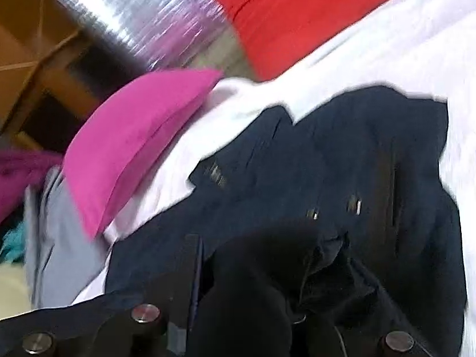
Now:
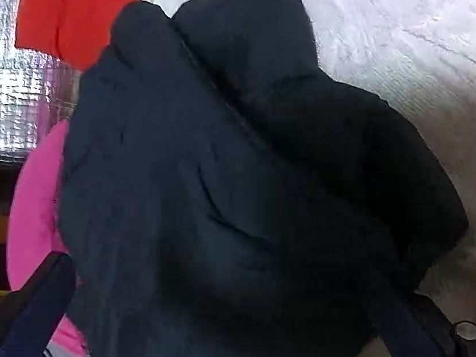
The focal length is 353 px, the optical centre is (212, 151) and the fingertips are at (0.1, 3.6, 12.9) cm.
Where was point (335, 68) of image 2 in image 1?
[442, 175]
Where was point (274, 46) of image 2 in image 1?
[421, 144]
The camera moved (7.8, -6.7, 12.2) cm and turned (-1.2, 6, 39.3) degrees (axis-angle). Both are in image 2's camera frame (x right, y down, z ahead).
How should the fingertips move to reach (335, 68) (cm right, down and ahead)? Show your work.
Same point in image 1: (442, 175)
Lens distortion: too large to triangulate
Depth by eye ≈ 13.6 cm
Right of the camera ≈ 5.0 cm
Down from the camera ≈ -3.4 cm
From the fingertips = (right, down, depth) − fingertips = (5.0, -3.4, 13.6) − (0.1, 3.6, 12.9) = (4.9, -7.0, 0.7) cm
Between the fingers? no
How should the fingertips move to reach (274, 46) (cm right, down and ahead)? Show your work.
Same point in image 1: (421, 144)
Lens distortion: too large to triangulate
Depth by eye ≈ 16.3 cm
Right of the camera ≈ 3.0 cm
Down from the camera ≈ -5.1 cm
From the fingertips = (right, down, depth) − fingertips = (3.0, -5.1, 16.3) − (0.1, 3.6, 12.9) = (2.9, -8.7, 3.4) cm
Between the fingers? no
